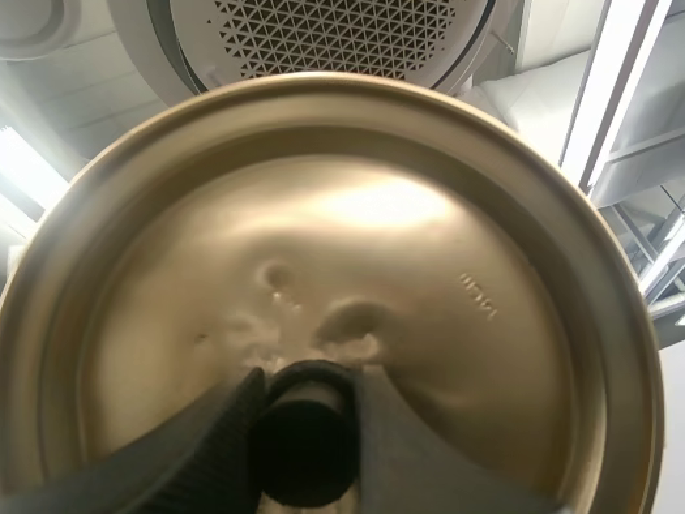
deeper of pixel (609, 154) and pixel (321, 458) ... pixel (609, 154)
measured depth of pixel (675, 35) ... 208 cm
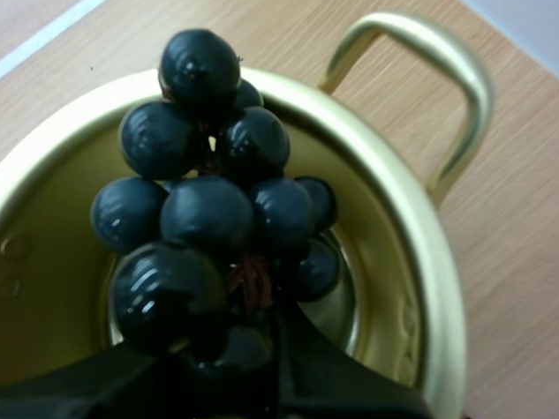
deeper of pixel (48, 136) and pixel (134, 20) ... pixel (134, 20)
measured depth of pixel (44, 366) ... 14 cm
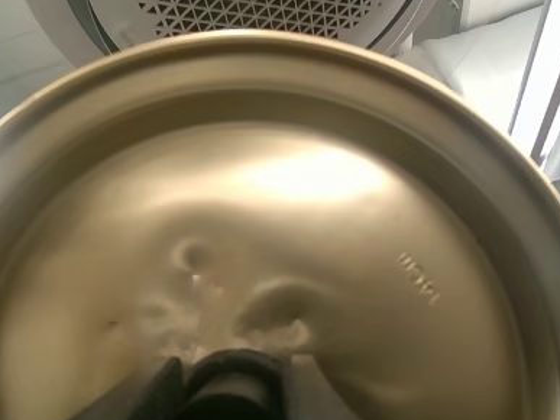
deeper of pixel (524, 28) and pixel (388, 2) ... pixel (524, 28)
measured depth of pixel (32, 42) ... 225 cm
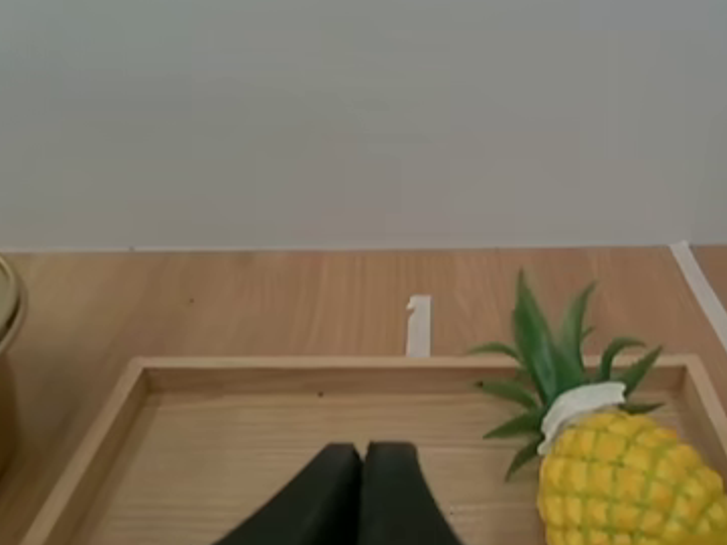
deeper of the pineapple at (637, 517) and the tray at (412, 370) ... the tray
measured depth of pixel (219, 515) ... 31 cm
